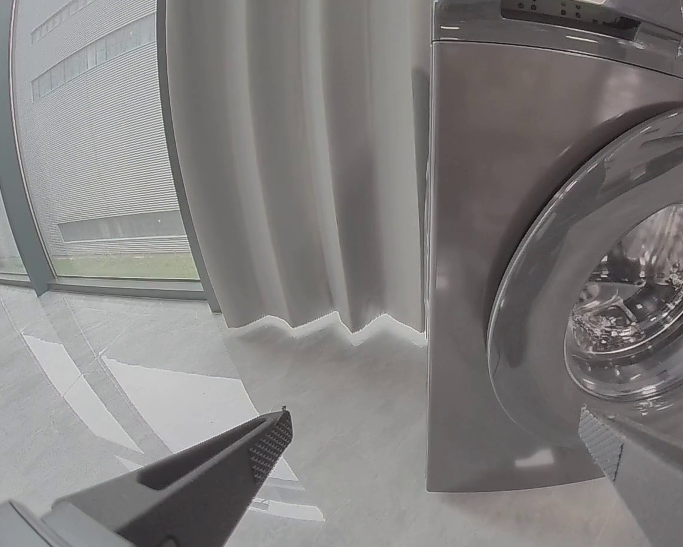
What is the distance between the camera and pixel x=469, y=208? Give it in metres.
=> approx. 0.245 meters
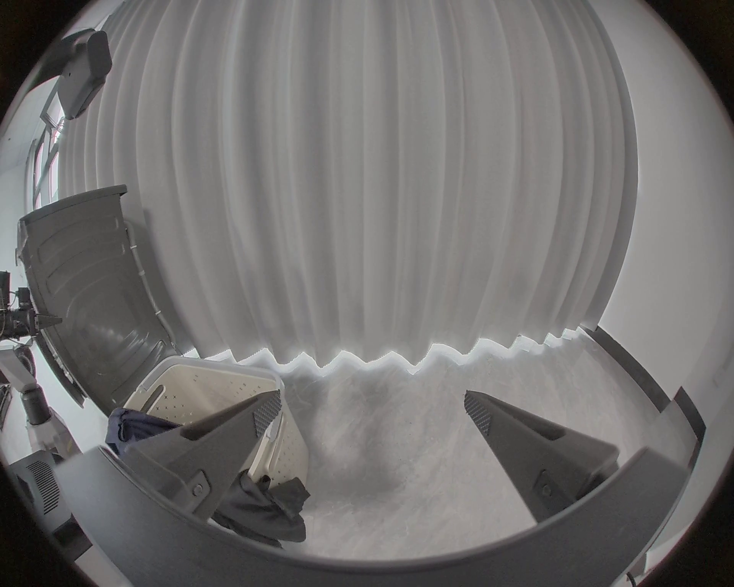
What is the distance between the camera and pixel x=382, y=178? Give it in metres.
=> approx. 0.499 meters
